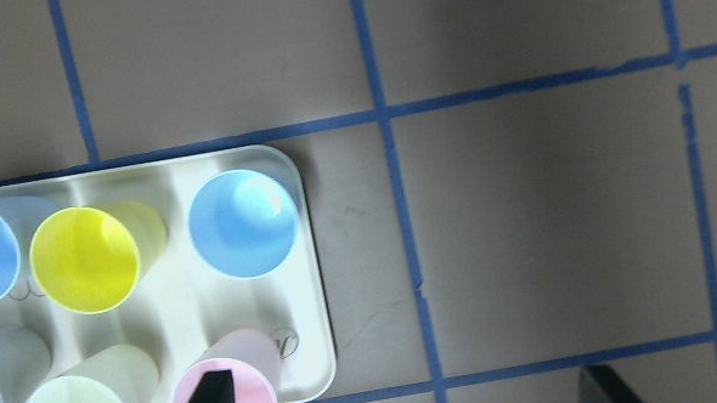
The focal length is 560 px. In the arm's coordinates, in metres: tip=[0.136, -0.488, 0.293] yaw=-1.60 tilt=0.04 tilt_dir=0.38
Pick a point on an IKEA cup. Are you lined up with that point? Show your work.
IKEA cup: pixel (92, 251)
Spot straight below the gripper: (383, 217)
Error right in the picture ~ -0.216 m
Error up in the picture ~ -0.013 m
Picture right, in the arm's axes = (cos(yaw), sin(yaw)) = (cos(-1.60), sin(-1.60)) = (-0.029, -1.000)
Picture up, in the arm's axes = (-sin(yaw), cos(yaw)) = (1.000, -0.029)
Move = error right * picture right + error up * picture up = -0.216 * (-0.029, -1.000) + (-0.013) * (1.000, -0.029) = (-0.007, 0.216) m
Goal = tip + move = (0.136, -0.488) + (-0.007, 0.216) = (0.129, -0.272) m
Distance to move = sqrt((-0.007)**2 + 0.216**2) = 0.216 m
Lined up (within 0.02 m)? 0.216 >= 0.02, so no
